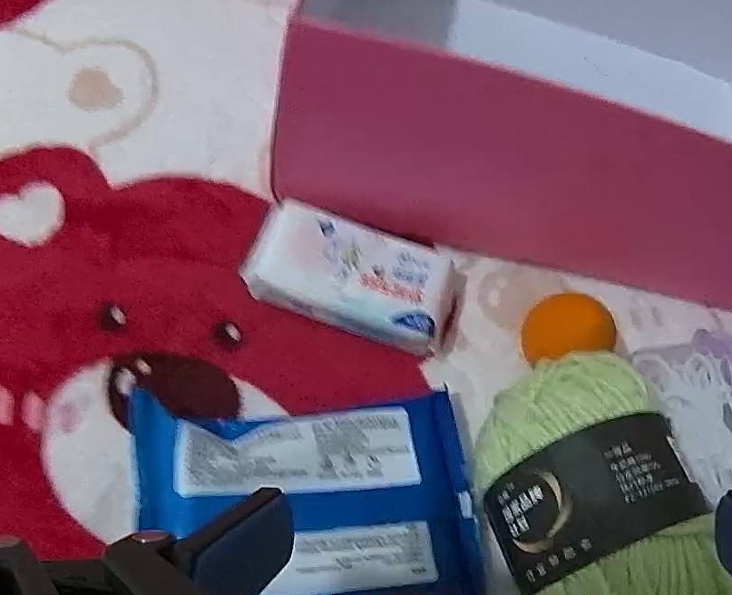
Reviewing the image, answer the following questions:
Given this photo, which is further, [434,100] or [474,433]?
[474,433]

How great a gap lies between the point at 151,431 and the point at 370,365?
0.10 m

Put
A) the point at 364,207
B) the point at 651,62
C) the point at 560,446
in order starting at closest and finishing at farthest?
the point at 560,446
the point at 364,207
the point at 651,62

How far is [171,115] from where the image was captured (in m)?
0.33

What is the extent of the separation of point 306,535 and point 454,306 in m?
0.13

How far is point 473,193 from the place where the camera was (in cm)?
27.9

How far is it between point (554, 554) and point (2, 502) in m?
0.20

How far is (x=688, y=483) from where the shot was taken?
0.658ft

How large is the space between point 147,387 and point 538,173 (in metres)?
0.18

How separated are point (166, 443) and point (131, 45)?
9.21 inches

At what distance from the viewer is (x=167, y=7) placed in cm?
36.3

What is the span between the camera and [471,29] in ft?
1.30

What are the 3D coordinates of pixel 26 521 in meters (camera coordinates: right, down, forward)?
(-0.131, 0.079, 0.221)

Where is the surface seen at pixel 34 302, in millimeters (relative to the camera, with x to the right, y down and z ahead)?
(-144, 0, 267)

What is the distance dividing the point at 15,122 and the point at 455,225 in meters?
0.23

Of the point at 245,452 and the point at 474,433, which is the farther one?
the point at 474,433

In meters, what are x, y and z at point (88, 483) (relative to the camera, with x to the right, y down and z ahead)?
(-0.106, 0.067, 0.232)

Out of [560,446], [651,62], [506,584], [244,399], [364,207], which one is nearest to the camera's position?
[560,446]

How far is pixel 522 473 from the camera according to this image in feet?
0.71

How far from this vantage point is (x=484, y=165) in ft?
0.86

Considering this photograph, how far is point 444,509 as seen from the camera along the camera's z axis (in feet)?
0.80

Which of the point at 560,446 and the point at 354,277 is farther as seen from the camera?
the point at 354,277

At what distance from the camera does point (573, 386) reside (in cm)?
22.8
